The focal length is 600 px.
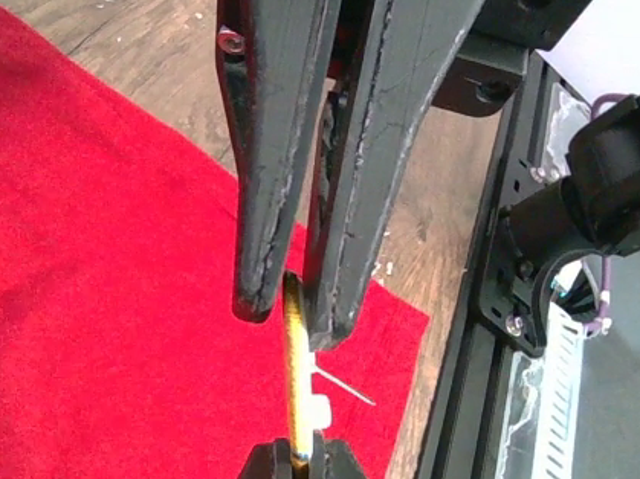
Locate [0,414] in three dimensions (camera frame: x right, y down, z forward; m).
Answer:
(-0.132, 0.072, 0.238)

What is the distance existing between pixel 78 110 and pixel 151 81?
58mm

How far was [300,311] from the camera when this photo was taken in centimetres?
9.3

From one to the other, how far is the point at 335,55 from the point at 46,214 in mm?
232

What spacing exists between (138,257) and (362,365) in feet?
0.48

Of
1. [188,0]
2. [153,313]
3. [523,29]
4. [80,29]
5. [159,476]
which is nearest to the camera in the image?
[523,29]

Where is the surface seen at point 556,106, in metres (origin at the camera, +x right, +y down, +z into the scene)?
(0.261, -0.147, 0.676)

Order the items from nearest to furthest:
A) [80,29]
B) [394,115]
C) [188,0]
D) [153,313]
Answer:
[394,115] → [153,313] → [80,29] → [188,0]

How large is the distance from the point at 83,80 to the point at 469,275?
0.982ft

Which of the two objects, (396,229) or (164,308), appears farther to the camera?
(396,229)

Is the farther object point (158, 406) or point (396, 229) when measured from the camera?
point (396, 229)

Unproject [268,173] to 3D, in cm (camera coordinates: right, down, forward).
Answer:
(-0.8, -1.0, 8.7)

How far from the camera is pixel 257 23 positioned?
88mm

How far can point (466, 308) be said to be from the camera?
44.1 cm

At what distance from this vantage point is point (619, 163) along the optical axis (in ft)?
1.32

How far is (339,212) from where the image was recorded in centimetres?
8.9

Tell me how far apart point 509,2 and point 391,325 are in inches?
10.83

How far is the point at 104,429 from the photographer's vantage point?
0.26m

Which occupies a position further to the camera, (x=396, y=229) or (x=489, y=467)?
(x=396, y=229)

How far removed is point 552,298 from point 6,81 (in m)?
0.43

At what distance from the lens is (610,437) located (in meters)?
0.47

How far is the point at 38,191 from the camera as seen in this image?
11.42 inches

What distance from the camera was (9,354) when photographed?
25.0 centimetres
